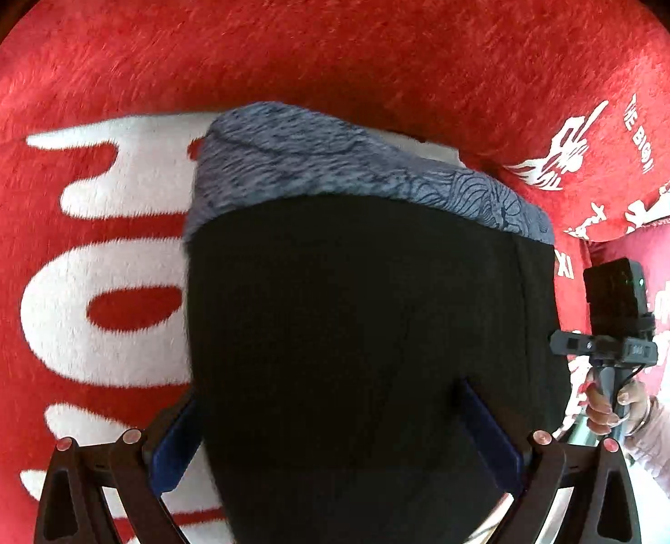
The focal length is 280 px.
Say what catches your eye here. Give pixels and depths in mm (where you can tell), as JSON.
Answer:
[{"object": "folded pants", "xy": [362, 322]}, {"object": "pink sleeve", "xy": [663, 445]}, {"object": "red blanket", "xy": [335, 53], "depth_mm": 107}]

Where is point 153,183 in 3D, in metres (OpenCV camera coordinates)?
(-0.087, -0.044, 0.110)

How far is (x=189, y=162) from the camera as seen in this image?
4.75 inches

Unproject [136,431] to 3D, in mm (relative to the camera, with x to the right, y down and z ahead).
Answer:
(-62, 48, 61)

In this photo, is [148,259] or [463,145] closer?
[148,259]

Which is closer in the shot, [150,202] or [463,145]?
[150,202]

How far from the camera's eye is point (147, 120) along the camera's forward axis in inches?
4.38

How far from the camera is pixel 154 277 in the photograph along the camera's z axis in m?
0.102

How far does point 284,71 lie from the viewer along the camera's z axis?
0.112 m

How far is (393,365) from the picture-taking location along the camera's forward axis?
10.3 cm

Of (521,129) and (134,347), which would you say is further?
(521,129)

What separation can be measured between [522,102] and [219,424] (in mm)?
257

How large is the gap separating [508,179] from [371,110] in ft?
0.742

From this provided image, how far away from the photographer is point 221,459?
0.252 feet

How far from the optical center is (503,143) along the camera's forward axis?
18.2cm

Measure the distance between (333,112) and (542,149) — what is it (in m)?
0.206

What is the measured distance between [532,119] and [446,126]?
85 mm

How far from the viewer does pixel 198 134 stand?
12.5 centimetres
